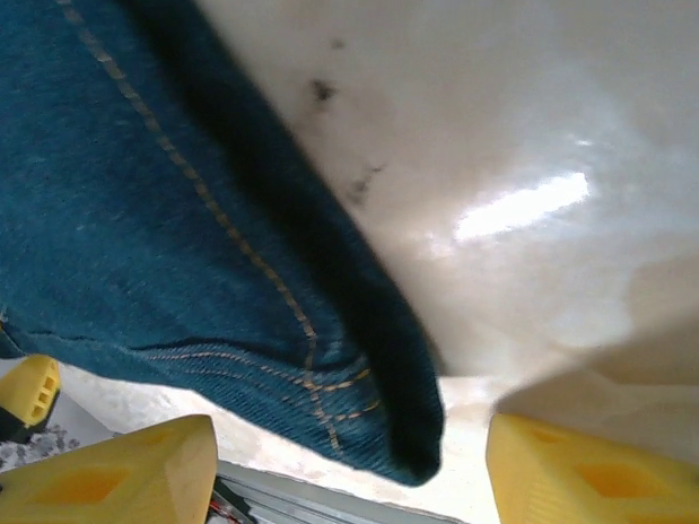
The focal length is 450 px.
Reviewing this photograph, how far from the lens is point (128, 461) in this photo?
0.07 m

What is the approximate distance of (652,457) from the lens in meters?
0.07

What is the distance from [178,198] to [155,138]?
11mm

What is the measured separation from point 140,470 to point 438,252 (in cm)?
5.7

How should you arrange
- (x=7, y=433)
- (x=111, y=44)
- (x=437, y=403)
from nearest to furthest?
(x=111, y=44) → (x=437, y=403) → (x=7, y=433)

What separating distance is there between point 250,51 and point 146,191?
0.122 ft

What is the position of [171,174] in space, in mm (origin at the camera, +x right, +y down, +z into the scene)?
(-32, -16, 80)

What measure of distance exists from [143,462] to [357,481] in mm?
125

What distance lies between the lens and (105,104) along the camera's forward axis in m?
0.08

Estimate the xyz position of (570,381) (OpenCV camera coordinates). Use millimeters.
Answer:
(37, 20, 74)

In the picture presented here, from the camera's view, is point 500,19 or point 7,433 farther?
point 7,433

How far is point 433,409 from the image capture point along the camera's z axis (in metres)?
0.09

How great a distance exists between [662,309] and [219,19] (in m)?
0.07

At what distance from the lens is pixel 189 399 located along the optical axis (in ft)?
0.77

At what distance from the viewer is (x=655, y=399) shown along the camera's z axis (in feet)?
0.22

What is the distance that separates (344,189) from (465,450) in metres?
0.08

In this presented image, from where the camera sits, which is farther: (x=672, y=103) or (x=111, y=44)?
(x=111, y=44)

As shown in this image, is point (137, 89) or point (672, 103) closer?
point (672, 103)

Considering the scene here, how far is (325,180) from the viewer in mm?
72

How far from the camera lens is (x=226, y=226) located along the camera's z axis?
0.08 metres

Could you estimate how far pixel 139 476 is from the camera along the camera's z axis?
0.215 ft

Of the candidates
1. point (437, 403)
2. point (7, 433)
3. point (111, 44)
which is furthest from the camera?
point (7, 433)

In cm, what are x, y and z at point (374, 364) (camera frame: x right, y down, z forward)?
(0.5, 2.1, 9.1)
